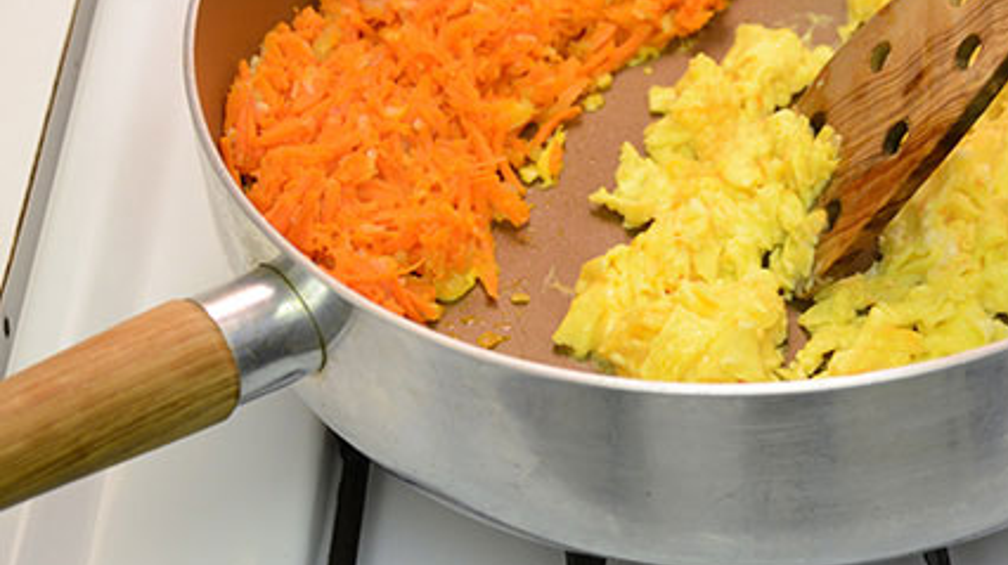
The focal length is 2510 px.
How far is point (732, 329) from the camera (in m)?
0.574
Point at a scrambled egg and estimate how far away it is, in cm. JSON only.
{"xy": [938, 244], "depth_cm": 60.6}
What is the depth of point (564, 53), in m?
0.679
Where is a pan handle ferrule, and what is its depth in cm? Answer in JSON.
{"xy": [266, 332], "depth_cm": 50.6}
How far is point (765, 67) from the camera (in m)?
0.656
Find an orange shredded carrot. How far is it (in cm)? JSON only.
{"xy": [481, 48], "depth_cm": 66.0}
